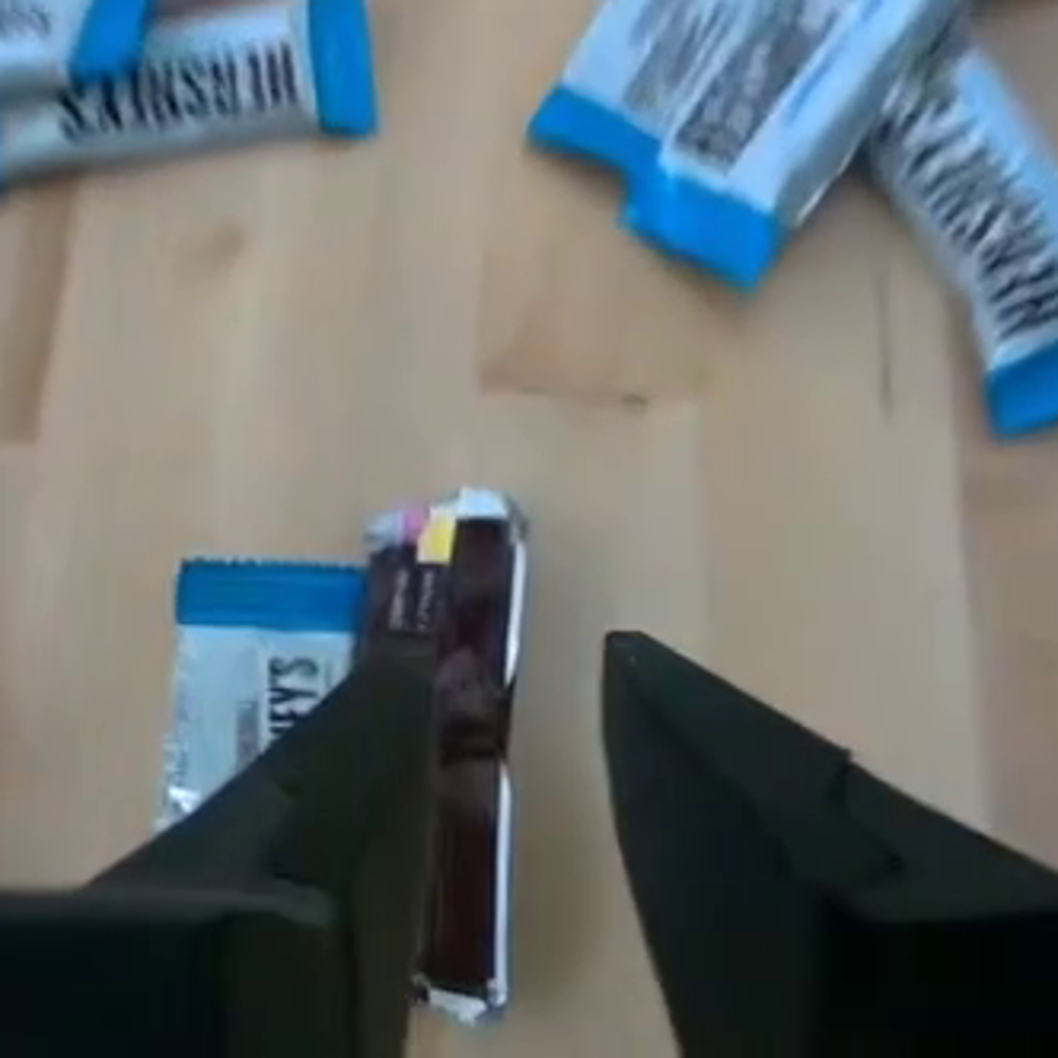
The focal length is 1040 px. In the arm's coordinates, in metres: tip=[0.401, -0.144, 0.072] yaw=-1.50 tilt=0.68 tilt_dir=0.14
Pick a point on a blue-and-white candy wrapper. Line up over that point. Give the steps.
Blue-and-white candy wrapper: pixel (180, 90)
Where the gripper would land: (511, 737)
Gap right in the image: about -0.066 m
Gap up in the image: about 0.132 m
Image right, in the arm's axes = (cos(yaw), sin(yaw)) = (cos(-1.50), sin(-1.50)) = (0.071, -0.997)
Image up, in the arm's axes = (-sin(yaw), cos(yaw)) = (0.997, 0.071)
Move = gap right * image right + gap up * image up = -0.066 * (0.071, -0.997) + 0.132 * (0.997, 0.071) = (0.127, 0.075) m
Goal = tip + move = (0.401, -0.144) + (0.127, 0.075) = (0.528, -0.069) m
Distance to move = sqrt(0.127^2 + 0.075^2) = 0.147 m
Already lined up (within 0.02 m)? 0.147 >= 0.02, so no
